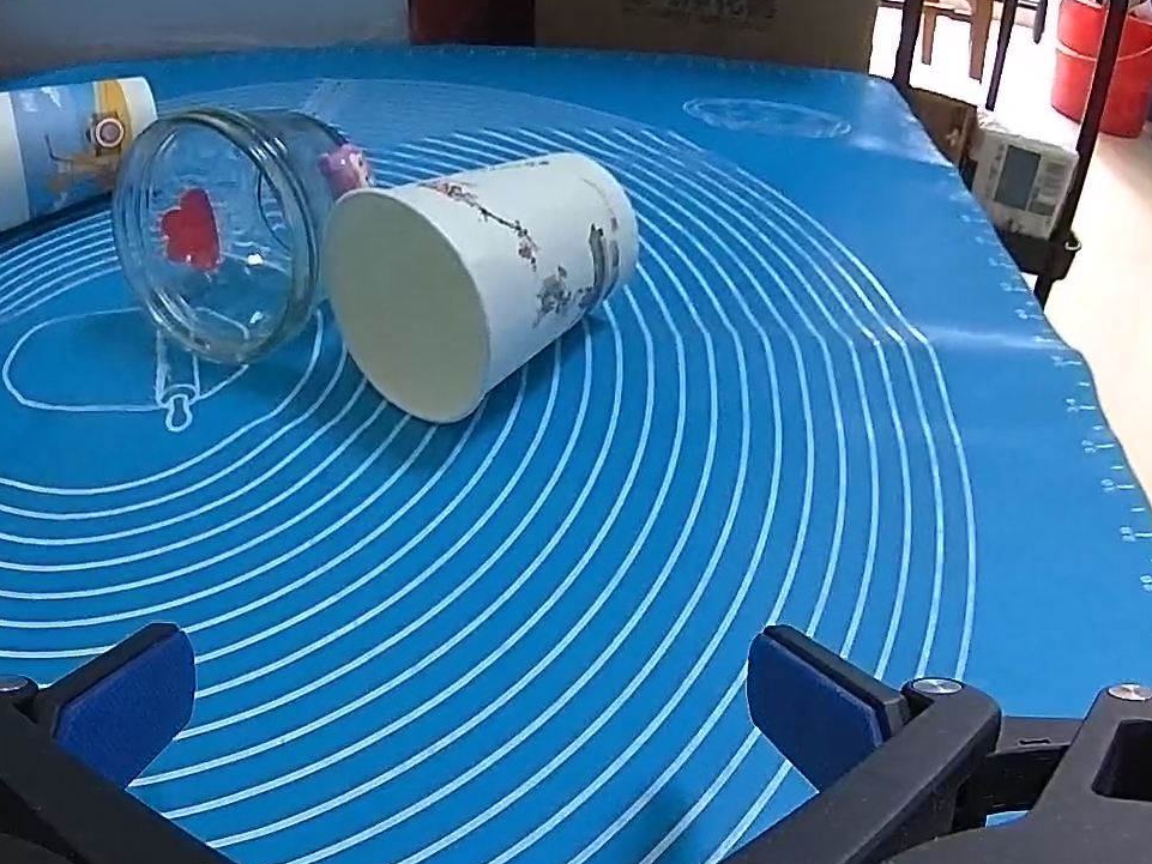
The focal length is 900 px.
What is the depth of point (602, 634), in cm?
20.4
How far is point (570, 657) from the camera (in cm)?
19.9
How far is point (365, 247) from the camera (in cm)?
24.3
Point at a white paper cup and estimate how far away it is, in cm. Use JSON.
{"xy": [458, 275], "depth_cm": 22.2}
